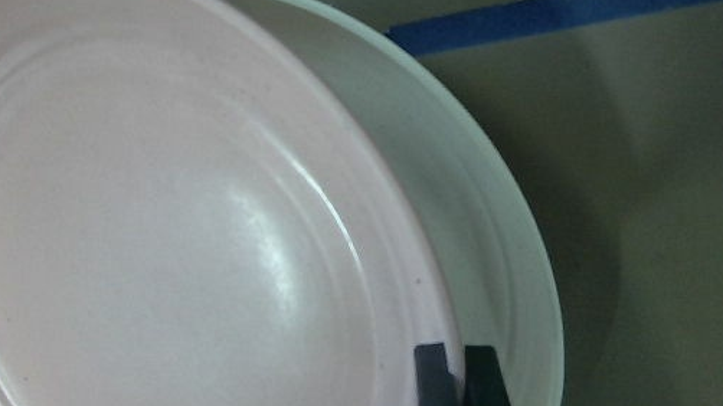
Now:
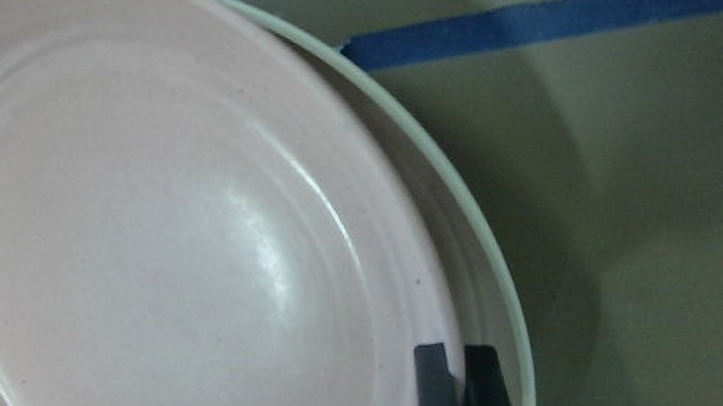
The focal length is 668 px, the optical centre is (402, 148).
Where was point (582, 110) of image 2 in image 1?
[604, 89]
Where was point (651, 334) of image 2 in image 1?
[667, 295]
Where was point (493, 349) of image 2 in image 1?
on the gripper
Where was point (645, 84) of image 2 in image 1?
[661, 64]
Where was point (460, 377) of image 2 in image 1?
on the gripper
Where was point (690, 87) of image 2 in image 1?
[702, 66]
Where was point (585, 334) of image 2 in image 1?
[606, 297]
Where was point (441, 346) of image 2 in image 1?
on the gripper
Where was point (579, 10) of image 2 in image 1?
out of view
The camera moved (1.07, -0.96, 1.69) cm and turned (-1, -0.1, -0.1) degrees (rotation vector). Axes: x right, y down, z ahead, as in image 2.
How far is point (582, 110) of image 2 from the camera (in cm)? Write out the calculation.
Same point in image 1: (604, 89)
Lens distortion: small
Corrected for the turn = (604, 89) rotated by (1, 0.1, 0.1) degrees = (606, 78)
Shift in y = 78 − 110 = -32 px
Pixels from centre = 78 − 148 = -70 px
Depth = (focal length × move down − pixels from centre × move ahead) ÷ shift = (668 × (-0.96) − (-70) × 1.69) ÷ (-32) = (-641.28 − (-118.3)) ÷ (-32) = -522.98 ÷ (-32) = 16.3 cm
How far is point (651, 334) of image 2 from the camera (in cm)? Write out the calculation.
Same point in image 1: (667, 295)
Lens distortion: small
Corrected for the turn = (667, 295) rotated by (1, 0.1, 0.1) degrees = (667, 283)
Shift in y = 283 − 334 = -51 px
Pixels from centre = 283 − 148 = 135 px
Depth = (focal length × move down − pixels from centre × move ahead) ÷ shift = (668 × (-0.96) − 135 × 1.69) ÷ (-51) = (-641.28 − 228.15) ÷ (-51) = -869.43 ÷ (-51) = 17.0 cm
